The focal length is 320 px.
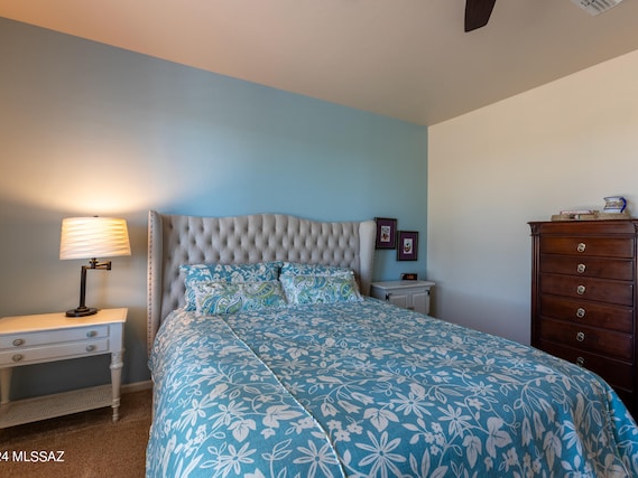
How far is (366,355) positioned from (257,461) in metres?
0.77

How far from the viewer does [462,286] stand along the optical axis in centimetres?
358

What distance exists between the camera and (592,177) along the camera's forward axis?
254 centimetres

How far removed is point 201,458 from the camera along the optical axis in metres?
0.83

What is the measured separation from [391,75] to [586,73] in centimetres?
158

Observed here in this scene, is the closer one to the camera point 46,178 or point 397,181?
point 46,178

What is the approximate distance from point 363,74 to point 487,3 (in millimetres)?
1333

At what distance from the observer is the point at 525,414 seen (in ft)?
3.38

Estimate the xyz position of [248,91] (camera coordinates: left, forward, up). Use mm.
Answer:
(644, 2947, 1359)

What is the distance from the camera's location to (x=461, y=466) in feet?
2.91

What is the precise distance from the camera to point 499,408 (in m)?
1.02

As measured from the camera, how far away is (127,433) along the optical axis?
2021 millimetres

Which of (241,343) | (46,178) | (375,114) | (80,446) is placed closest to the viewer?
(241,343)

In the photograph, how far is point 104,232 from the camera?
2.09 meters

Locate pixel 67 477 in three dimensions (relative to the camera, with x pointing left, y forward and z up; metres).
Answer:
(1.28, 1.67, -1.22)

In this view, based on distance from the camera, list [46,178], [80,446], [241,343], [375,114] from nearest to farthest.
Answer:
1. [241,343]
2. [80,446]
3. [46,178]
4. [375,114]

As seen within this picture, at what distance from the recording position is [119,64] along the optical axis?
2495mm

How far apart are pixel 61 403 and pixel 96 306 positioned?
0.64m

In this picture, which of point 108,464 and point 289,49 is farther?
point 289,49

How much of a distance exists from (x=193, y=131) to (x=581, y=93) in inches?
129

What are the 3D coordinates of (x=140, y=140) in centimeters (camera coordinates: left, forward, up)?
(140, 255, 78)

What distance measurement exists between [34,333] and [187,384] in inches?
54.8

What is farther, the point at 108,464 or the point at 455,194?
the point at 455,194
